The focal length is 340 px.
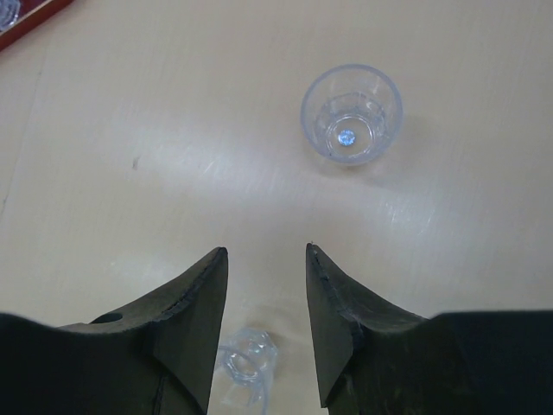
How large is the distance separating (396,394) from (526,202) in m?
0.276

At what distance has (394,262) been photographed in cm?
27.4

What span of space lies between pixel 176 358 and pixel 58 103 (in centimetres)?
36.9

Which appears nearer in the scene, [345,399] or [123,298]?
[345,399]

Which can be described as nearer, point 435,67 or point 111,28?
point 435,67

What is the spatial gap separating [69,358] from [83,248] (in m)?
0.335

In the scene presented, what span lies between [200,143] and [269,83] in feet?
0.269

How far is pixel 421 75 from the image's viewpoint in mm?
276

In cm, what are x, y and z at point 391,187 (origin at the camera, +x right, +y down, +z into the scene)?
(9.2, -1.9, 27.7)

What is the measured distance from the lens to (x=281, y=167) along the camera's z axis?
0.296 metres

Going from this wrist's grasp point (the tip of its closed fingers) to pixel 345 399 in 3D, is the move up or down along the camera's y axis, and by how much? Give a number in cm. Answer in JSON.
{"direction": "down", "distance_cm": 1.9}

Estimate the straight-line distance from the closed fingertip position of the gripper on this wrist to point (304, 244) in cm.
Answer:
14.3

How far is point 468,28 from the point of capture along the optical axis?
0.888ft

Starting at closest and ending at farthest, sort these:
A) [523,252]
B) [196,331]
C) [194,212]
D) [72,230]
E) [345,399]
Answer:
[345,399] < [196,331] < [523,252] < [194,212] < [72,230]

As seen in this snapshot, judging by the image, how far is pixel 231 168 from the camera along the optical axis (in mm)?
305

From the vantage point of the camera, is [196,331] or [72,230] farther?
[72,230]

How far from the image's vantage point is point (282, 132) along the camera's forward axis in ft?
0.976

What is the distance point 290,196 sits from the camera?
0.962 feet

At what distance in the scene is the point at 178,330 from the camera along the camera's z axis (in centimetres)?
7.4

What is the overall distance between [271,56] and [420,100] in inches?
5.23

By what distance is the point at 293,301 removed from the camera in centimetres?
28.9

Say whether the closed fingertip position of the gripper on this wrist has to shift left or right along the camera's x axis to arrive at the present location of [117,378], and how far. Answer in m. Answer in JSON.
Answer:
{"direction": "left", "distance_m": 0.020}

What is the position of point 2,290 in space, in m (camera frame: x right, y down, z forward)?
(-0.287, 0.083, 0.351)

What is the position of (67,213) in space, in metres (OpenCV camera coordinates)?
(-0.210, 0.004, 0.338)

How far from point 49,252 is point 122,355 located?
1.174ft

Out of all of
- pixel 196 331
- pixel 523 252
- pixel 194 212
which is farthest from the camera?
pixel 194 212

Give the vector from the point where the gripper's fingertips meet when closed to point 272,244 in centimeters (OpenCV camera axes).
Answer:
(0.0, 1.0, 14.6)
